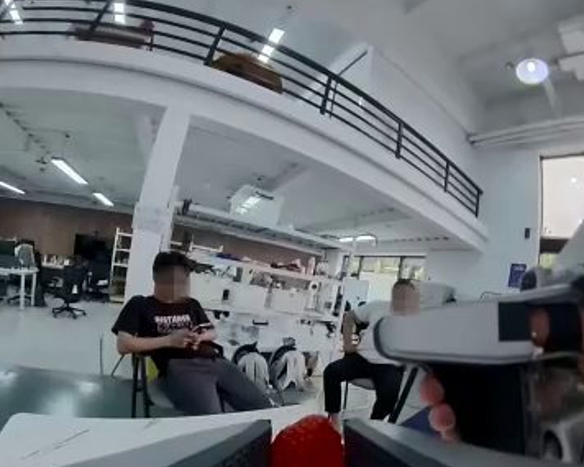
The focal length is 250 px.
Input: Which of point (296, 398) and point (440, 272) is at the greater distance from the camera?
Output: point (440, 272)
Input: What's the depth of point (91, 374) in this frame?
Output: ~1.63 meters
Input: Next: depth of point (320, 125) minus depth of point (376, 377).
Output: ~1.06 meters
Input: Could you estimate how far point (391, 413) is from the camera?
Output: ~1.38 meters
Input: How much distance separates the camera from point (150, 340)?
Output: ~1.02 meters
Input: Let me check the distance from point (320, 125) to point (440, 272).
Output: ~4.08 meters
